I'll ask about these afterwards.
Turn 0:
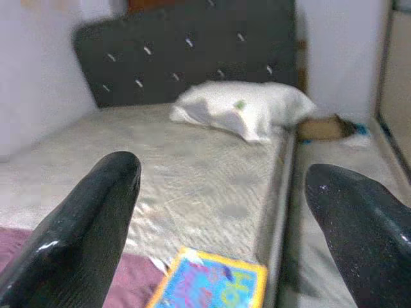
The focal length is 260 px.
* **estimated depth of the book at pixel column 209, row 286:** 0.48m
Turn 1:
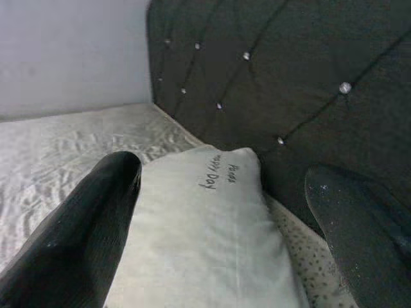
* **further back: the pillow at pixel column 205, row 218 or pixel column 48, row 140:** pixel column 48, row 140
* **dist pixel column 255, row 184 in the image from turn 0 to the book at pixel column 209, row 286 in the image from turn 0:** 0.34m
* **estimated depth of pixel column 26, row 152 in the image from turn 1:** 0.91m
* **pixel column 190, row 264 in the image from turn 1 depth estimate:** 0.34m
